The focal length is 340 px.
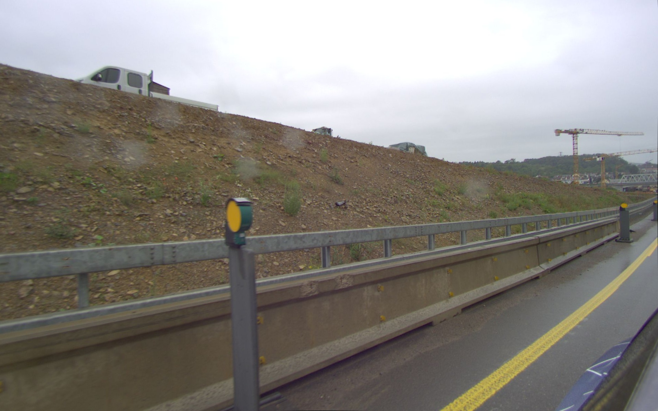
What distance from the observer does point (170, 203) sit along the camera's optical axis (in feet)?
23.9

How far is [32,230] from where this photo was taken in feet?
17.3

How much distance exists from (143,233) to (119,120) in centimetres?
528

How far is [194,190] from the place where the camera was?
8248 mm

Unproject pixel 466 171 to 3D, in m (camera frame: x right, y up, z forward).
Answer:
(11.31, 2.31, 27.05)

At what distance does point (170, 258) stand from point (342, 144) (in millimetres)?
12289

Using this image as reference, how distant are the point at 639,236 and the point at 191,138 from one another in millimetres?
18017

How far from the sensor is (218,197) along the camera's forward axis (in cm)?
813

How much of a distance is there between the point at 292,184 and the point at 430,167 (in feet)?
47.3

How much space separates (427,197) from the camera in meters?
16.2

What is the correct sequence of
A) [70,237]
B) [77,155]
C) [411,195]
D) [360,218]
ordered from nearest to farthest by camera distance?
[70,237] → [77,155] → [360,218] → [411,195]

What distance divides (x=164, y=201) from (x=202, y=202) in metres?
0.78

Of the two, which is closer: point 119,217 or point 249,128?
point 119,217

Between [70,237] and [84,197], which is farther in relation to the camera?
[84,197]

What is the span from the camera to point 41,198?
5.99 m

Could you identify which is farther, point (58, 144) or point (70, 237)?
point (58, 144)

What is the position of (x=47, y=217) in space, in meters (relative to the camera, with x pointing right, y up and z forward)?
(-4.59, -0.25, 5.62)

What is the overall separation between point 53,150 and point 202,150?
3.74 metres

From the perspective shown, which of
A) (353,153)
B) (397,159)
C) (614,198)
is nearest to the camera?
(353,153)

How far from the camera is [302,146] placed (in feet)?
49.1

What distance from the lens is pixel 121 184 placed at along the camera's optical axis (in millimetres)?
7369

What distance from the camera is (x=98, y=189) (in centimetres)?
680

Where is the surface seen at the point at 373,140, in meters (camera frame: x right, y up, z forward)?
(3.16, 3.81, 22.06)
